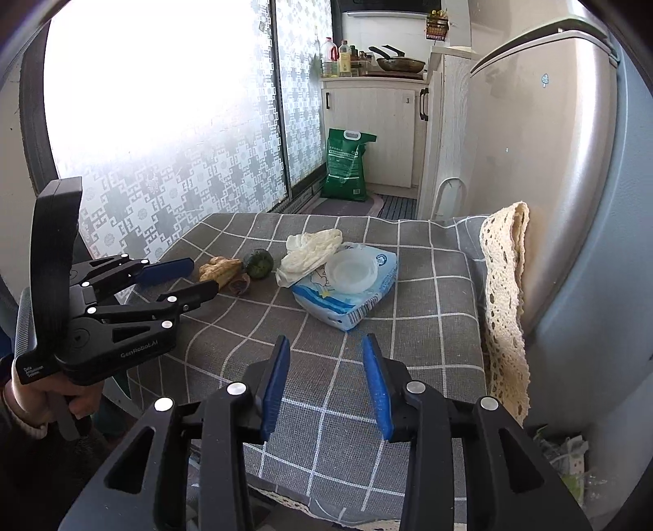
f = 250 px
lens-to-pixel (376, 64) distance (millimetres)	1154
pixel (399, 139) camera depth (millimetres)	1201
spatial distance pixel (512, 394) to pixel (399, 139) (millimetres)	1383
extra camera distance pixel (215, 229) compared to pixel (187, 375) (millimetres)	128
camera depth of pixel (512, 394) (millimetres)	140
